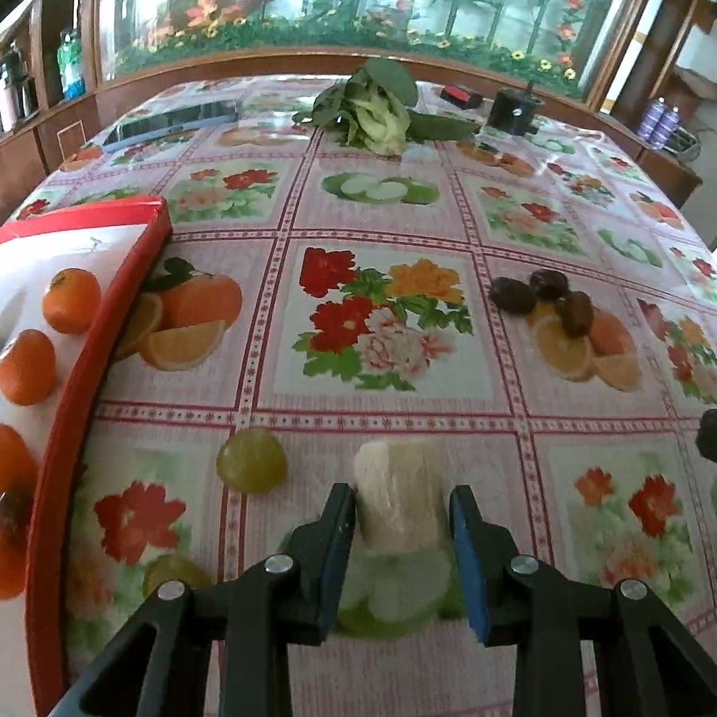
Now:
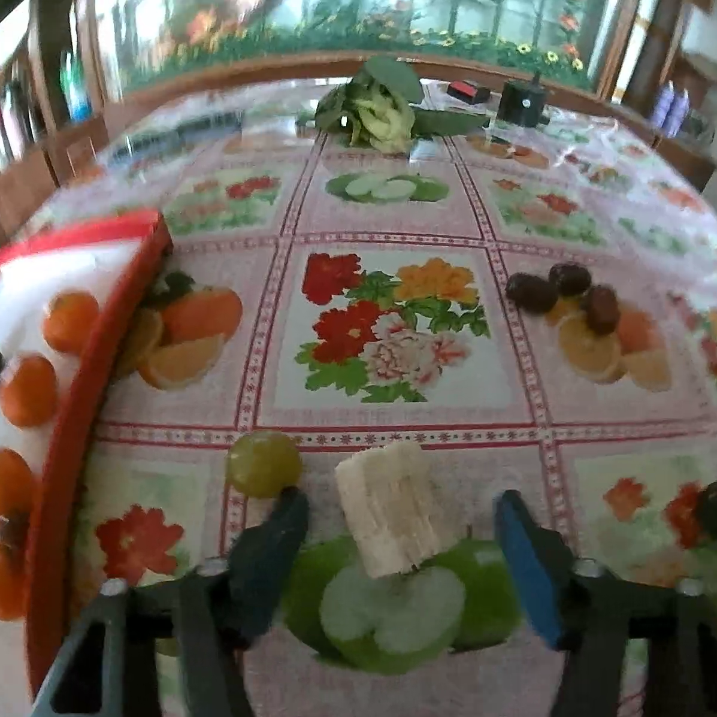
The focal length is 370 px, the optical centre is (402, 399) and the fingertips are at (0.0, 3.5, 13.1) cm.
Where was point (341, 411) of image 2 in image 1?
[337, 396]
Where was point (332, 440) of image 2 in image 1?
[328, 423]
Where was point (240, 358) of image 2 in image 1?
[240, 344]
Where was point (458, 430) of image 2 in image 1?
[443, 417]
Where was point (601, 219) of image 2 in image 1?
[581, 229]
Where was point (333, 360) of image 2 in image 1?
[330, 349]
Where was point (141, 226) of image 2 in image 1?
[144, 210]
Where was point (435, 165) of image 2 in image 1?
[427, 168]
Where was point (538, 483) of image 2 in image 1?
[515, 468]
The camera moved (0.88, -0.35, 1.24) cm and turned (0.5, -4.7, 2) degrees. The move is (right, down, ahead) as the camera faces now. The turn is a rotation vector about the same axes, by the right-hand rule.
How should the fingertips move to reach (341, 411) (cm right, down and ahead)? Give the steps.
Same point in image 1: (337, 396)
Lens distortion: small
With the camera's turn undone = (337, 396) rotated by (-0.5, 4.7, -2) degrees = (368, 401)
Disparity in x = 368 - 341 = 27 px
Pixels from centre = 368 - 402 = -34 px
Depth = (focal length * move right - pixels from centre * move ahead) / disparity = (370 * 0.88 - (-34) * 1.24) / 27 = (325.6 - (-42.16)) / 27 = 367.76 / 27 = 13.6 cm
Right of the camera = (x - centre x) * depth / focal length = (341 - 402) * 13.6 / 370 = -2.2 cm
Down from the camera = (y - centre y) * depth / focal length = (411 - 399) * 13.6 / 370 = 0.4 cm
From the fingertips = (right, down, depth) - fingertips = (-2.2, 0.4, 13.6) - (0.0, 3.5, 13.1) = (-2.2, -3.1, 0.5) cm
Would closing now pinch that exact spot? no
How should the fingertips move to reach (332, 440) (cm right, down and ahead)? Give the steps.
Same point in image 1: (328, 423)
Lens distortion: small
With the camera's turn undone = (328, 423) rotated by (-0.5, 4.7, -2) degrees = (360, 428)
Disparity in x = 360 - 332 = 28 px
Pixels from centre = 360 - 402 = -42 px
Depth = (focal length * move right - pixels from centre * move ahead) / disparity = (370 * 0.88 - (-42) * 1.24) / 28 = (325.6 - (-52.08)) / 28 = 377.68 / 28 = 13.5 cm
Right of the camera = (x - centre x) * depth / focal length = (332 - 402) * 13.5 / 370 = -2.6 cm
Down from the camera = (y - centre y) * depth / focal length = (440 - 399) * 13.5 / 370 = 1.5 cm
From the fingertips = (right, down, depth) - fingertips = (-2.6, 1.5, 13.5) - (0.0, 3.5, 13.1) = (-2.6, -2.0, 0.4) cm
Would closing now pinch that exact spot? maybe
